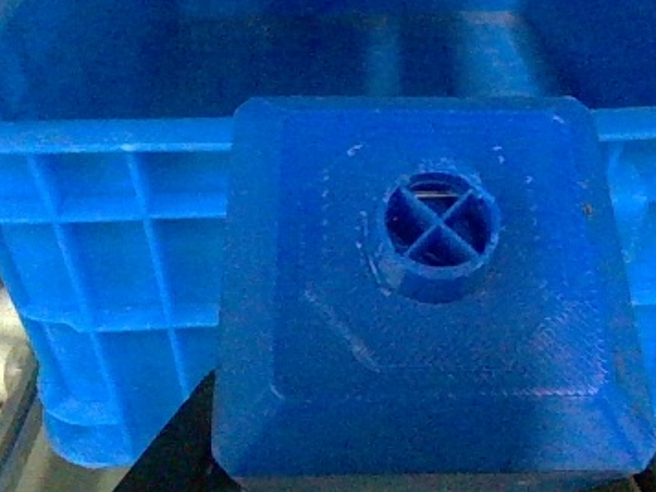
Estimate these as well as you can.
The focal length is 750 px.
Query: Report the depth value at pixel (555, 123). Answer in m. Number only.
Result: 0.077
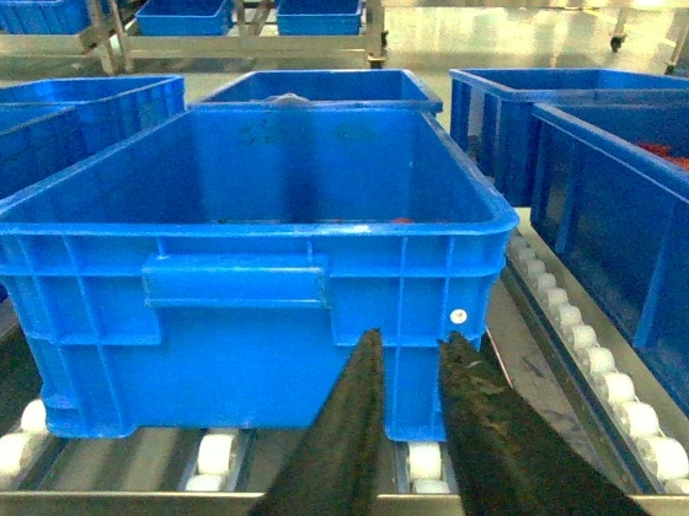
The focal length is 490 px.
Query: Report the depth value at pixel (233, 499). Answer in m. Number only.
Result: 0.276
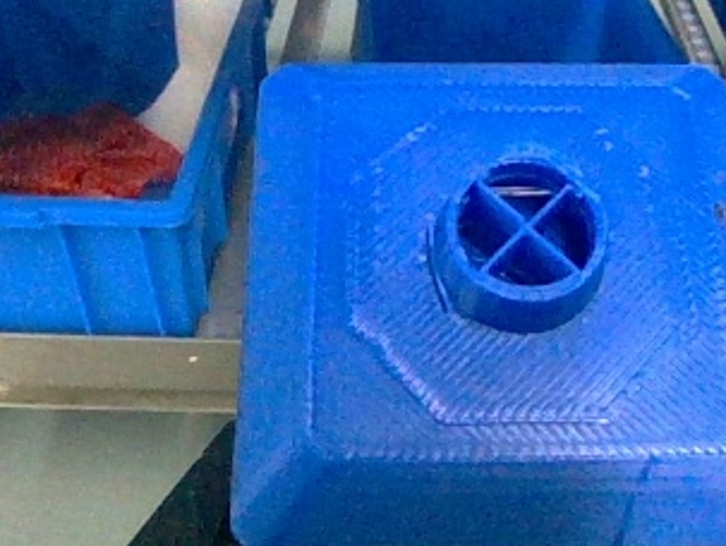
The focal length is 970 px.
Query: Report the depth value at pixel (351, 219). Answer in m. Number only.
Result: 0.076
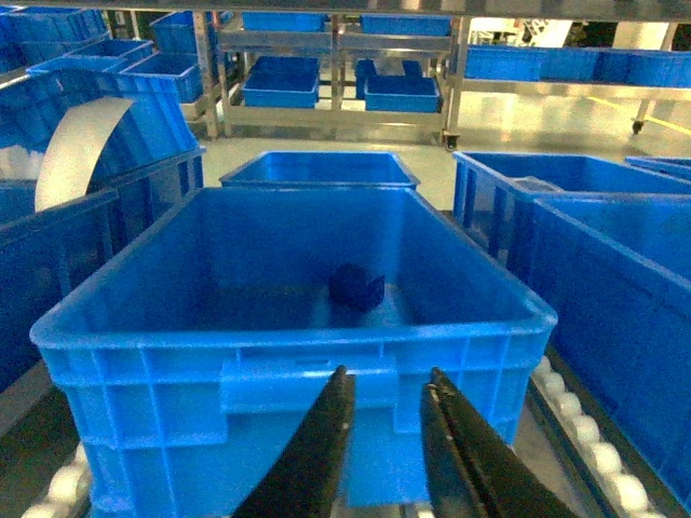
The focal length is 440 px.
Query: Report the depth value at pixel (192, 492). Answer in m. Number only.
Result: 0.295
